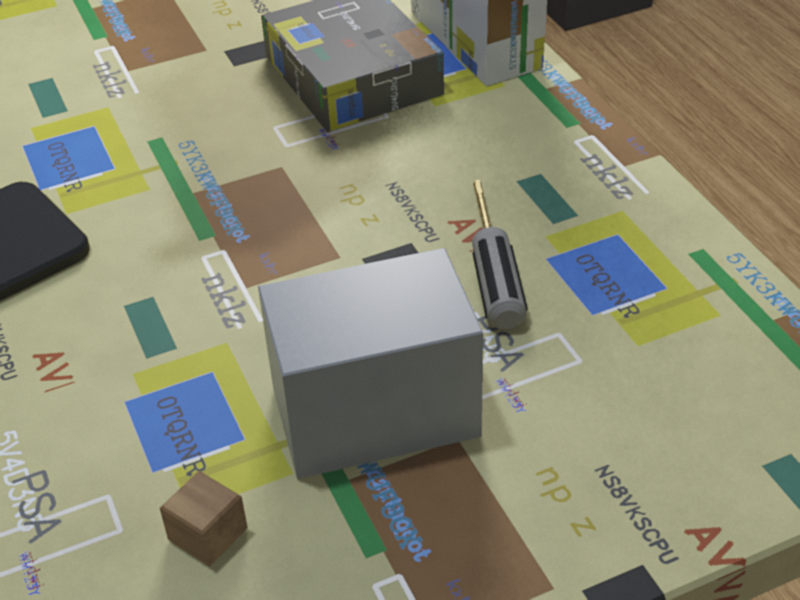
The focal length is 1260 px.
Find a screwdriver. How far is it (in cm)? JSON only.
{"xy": [497, 271], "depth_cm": 54.6}
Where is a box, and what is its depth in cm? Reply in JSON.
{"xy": [352, 58], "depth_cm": 65.5}
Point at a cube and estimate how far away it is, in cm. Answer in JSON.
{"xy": [204, 518], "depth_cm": 45.0}
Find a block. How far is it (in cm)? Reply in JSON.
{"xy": [373, 361], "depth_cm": 45.5}
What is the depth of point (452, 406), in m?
0.483
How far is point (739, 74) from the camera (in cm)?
209.4
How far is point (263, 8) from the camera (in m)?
0.749
